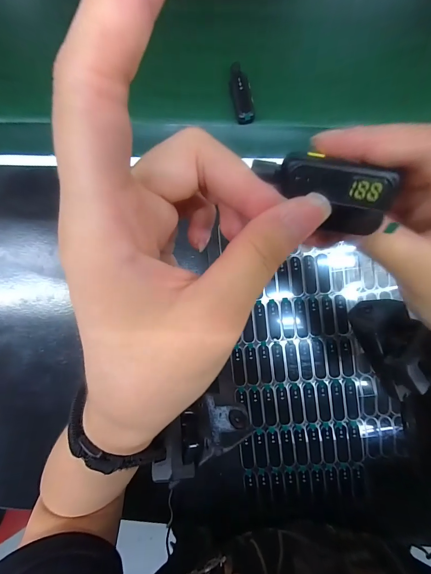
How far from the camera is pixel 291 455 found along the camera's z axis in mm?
277

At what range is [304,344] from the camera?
0.28 meters

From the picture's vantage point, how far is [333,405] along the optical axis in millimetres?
275

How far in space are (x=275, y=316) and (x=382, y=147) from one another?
0.20m

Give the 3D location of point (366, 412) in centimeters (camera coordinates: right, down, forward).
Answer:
(14.8, 12.3, 27.6)

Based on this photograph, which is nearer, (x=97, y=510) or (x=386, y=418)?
(x=97, y=510)

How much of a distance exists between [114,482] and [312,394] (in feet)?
0.63

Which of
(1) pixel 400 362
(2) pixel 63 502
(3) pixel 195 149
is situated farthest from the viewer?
(2) pixel 63 502

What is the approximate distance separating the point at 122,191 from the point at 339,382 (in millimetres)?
276

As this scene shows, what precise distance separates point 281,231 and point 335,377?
0.777 ft

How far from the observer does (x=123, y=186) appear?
7.0cm

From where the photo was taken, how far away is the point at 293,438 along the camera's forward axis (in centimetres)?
27.7

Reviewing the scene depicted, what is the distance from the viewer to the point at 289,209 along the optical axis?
0.280 ft

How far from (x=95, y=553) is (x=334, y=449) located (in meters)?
0.21

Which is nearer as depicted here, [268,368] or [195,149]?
[195,149]

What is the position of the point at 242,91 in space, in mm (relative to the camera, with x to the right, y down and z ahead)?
(27, -196, 283)

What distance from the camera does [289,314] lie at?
0.912 ft

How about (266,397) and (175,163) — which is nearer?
(175,163)

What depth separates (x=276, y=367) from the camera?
278mm

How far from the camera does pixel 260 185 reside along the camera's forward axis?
0.09 metres

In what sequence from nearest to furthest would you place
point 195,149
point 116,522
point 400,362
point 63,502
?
point 195,149
point 400,362
point 63,502
point 116,522

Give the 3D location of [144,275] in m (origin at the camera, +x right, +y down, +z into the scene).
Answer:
(-0.019, -0.003, 0.077)

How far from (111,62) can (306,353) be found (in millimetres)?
268
